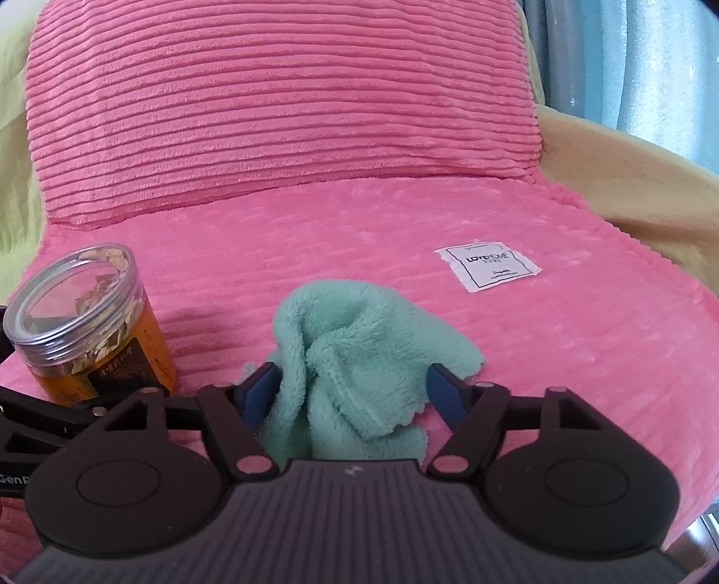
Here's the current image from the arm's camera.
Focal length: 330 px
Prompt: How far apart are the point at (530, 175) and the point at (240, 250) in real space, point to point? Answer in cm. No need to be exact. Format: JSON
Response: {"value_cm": 54}

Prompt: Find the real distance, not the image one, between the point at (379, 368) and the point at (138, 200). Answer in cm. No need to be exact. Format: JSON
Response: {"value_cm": 44}

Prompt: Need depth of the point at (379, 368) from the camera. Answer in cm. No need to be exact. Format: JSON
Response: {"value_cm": 14}

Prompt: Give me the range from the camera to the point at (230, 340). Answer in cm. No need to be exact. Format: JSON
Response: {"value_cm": 22}

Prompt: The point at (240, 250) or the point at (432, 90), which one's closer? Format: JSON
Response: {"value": "point at (240, 250)"}

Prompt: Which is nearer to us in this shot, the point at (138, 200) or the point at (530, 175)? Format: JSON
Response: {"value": "point at (138, 200)"}

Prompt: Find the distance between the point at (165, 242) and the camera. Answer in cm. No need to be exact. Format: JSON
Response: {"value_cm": 37}

